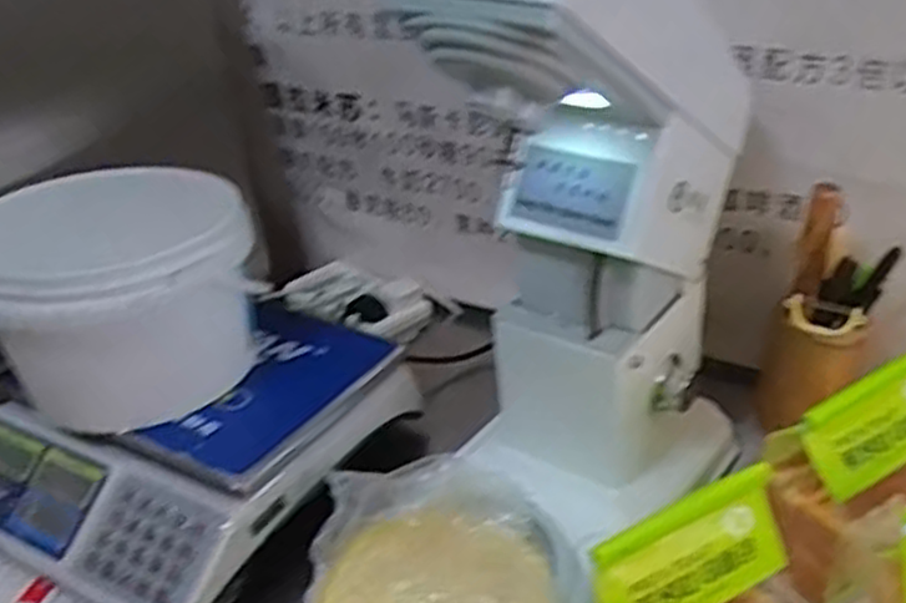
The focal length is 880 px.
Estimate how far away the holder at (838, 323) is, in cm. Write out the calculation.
Endpoints: (840, 191), (764, 432)
True size ~ 24.1 cm
Size in pixels = sqrt((840 - 764)**2 + (432 - 191)**2) = 253 px
Distance = focal length * true size / size in pixels = 880 * 24.1 / 253 = 83.8 cm
